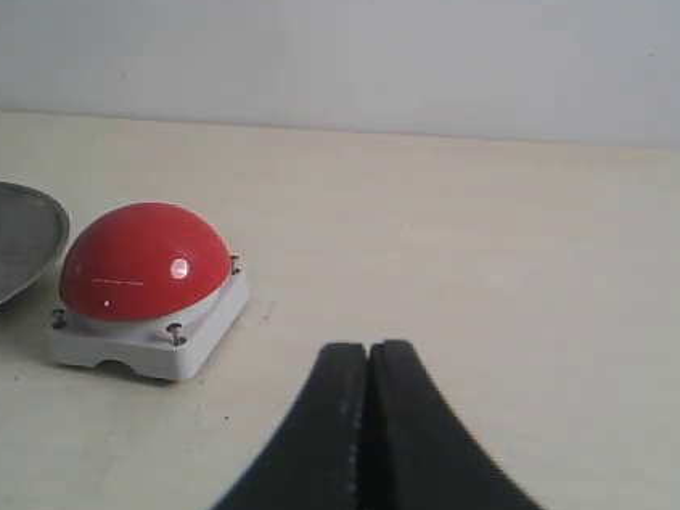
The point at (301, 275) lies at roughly 508 millimeters from the camera.
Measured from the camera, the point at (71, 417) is 406 millimeters away.
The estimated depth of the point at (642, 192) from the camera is 591 millimeters.
